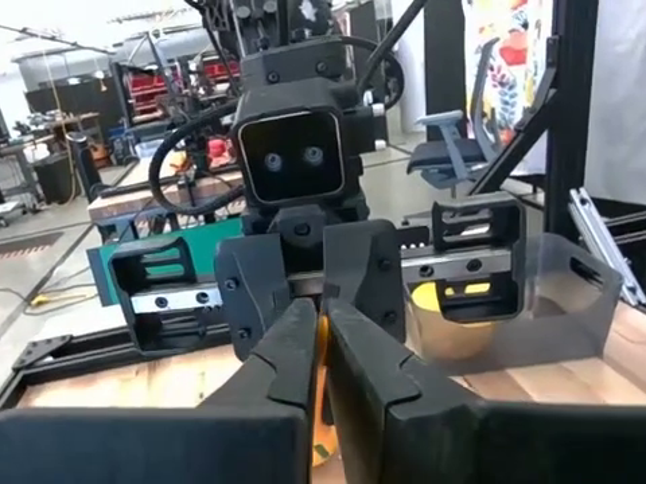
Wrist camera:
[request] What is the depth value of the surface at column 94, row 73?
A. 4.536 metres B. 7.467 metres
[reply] A
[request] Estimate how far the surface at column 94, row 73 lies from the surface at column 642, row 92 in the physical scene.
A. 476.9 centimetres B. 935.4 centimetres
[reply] A
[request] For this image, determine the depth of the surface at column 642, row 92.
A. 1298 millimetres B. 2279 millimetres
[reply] B
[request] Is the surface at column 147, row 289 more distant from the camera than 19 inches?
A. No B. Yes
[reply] A
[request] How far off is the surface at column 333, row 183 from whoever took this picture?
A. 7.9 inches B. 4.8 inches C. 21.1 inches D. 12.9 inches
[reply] A
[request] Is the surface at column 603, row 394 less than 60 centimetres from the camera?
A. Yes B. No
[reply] A
